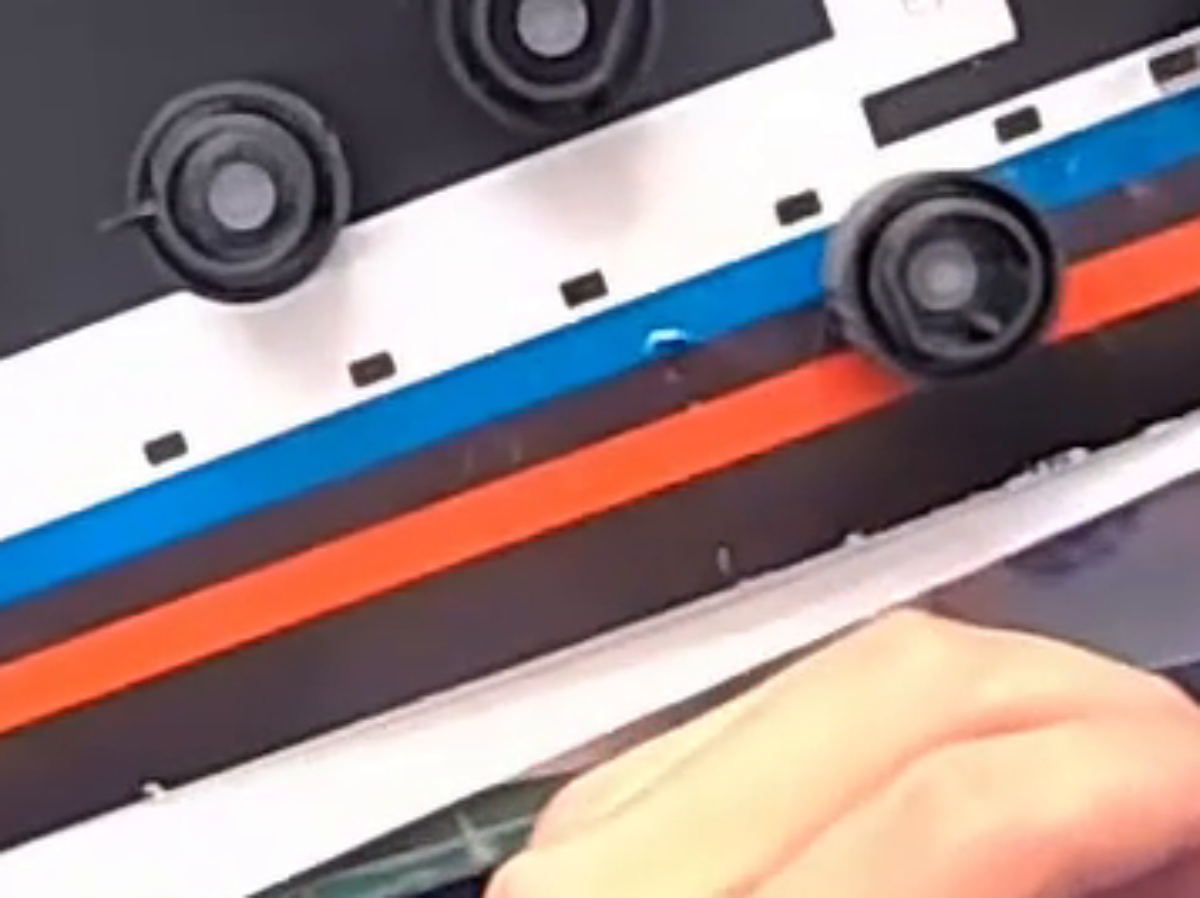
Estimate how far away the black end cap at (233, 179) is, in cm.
28.9
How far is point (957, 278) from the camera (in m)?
0.273
